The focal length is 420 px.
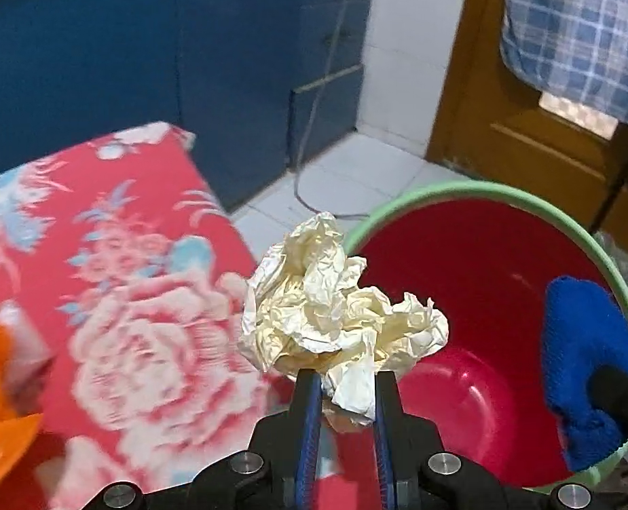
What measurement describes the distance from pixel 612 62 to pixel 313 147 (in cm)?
94.9

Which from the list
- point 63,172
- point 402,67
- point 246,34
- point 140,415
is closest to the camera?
point 140,415

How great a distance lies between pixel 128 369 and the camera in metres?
0.19

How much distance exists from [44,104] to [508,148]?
1.26 meters

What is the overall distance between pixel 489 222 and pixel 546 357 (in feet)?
0.62

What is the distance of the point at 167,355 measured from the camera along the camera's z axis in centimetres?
19.4

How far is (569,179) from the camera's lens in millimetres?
1147

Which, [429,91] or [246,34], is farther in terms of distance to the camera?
[429,91]

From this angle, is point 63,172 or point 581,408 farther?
point 63,172

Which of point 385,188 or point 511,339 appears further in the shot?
point 385,188

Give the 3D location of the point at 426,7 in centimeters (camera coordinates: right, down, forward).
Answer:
(33.1, -77.5, 110.5)

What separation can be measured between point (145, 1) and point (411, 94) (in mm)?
973

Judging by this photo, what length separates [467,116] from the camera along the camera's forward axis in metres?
1.24

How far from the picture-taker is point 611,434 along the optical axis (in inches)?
5.10

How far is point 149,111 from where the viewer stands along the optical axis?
0.72 m

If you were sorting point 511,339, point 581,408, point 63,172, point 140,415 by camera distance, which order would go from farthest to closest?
point 511,339 > point 63,172 > point 140,415 > point 581,408

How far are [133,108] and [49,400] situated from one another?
640 millimetres

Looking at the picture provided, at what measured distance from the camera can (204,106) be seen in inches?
32.90

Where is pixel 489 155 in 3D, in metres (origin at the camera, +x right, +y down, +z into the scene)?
(0.574, -0.335, 1.274)

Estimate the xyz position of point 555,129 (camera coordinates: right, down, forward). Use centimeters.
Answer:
(73.0, -39.6, 109.7)

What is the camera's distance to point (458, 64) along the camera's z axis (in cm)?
114.7

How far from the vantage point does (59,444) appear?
15.4cm

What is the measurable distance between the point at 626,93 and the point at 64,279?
4.122 feet
